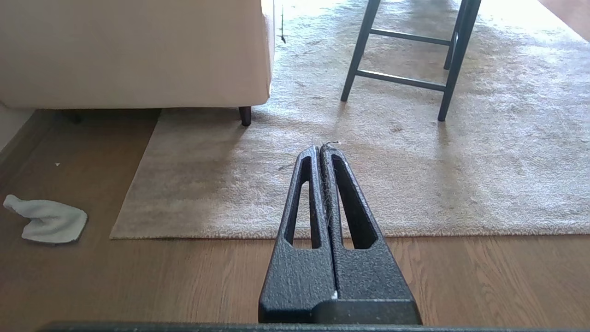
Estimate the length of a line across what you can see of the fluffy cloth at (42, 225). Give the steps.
True span ~ 11.4 cm
Endpoints: (40, 241), (47, 200)
Apparent span = sqrt((47 - 40)**2 + (241 - 200)**2) = 42 px
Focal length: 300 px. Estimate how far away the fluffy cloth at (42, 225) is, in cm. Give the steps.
Distance = focal length * true span / apparent span = 300 * 11.4 / 42 = 81.4 cm
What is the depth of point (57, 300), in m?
0.722
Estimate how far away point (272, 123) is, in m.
1.089
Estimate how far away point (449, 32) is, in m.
1.502
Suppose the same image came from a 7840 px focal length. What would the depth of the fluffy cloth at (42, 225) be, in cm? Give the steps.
Distance = focal length * true span / apparent span = 7840 * 11.4 / 42 = 2128.0 cm
